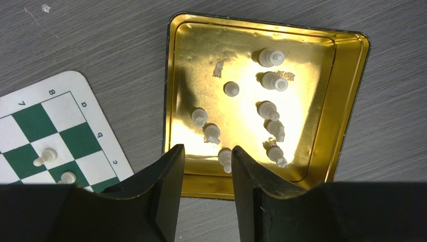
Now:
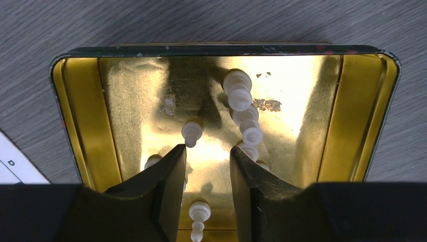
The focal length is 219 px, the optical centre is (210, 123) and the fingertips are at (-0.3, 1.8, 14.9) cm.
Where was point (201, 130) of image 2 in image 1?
[238, 88]
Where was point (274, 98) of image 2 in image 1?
[290, 70]
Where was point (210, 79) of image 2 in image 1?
[250, 53]
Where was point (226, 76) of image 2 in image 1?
[262, 51]
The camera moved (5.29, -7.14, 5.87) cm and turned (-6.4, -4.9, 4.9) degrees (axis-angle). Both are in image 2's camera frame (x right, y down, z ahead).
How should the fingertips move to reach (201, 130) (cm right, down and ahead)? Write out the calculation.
Match in image 1: (238, 88)
Lens distortion: small
Corrected for the turn = (238, 88) rotated by (6.4, 4.9, -4.9) degrees = (254, 58)
Parallax in y = 58 - 130 = -72 px
Pixels from centre = 58 - 123 = -65 px
Depth = (focal length × move down - pixels from centre × move ahead) / parallax = (219 × (-7.14) - (-65) × 5.87) / (-72) = (-1563.66 - (-381.55)) / (-72) = -1182.11 / (-72) = 16.4 cm
Right of the camera = (x - centre x) × depth / focal length = (201 - 210) × 16.4 / 219 = -0.7 cm
Down from the camera = (y - centre y) × depth / focal length = (130 - 123) × 16.4 / 219 = 0.5 cm
From the fingertips = (right, down, depth) - fingertips = (-0.7, 0.5, 16.4) - (-0.3, 1.8, 14.9) = (-0.4, -1.3, 1.5) cm
Would the fingertips close on that exact spot? no
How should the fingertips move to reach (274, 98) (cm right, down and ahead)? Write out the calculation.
Match in image 1: (290, 70)
Lens distortion: small
Corrected for the turn = (290, 70) rotated by (6.4, 4.9, -4.9) degrees = (309, 33)
Parallax in y = 33 - 98 = -65 px
Pixels from centre = 33 - 123 = -90 px
Depth = (focal length × move down - pixels from centre × move ahead) / parallax = (219 × (-7.14) - (-90) × 5.87) / (-65) = (-1563.66 - (-528.3)) / (-65) = -1035.36 / (-65) = 15.9 cm
Right of the camera = (x - centre x) × depth / focal length = (274 - 210) × 15.9 / 219 = 4.6 cm
Down from the camera = (y - centre y) × depth / focal length = (98 - 123) × 15.9 / 219 = -1.8 cm
From the fingertips = (right, down, depth) - fingertips = (4.6, -1.8, 15.9) - (-0.3, 1.8, 14.9) = (4.9, -3.6, 1.0) cm
Would the fingertips close on that exact spot? no
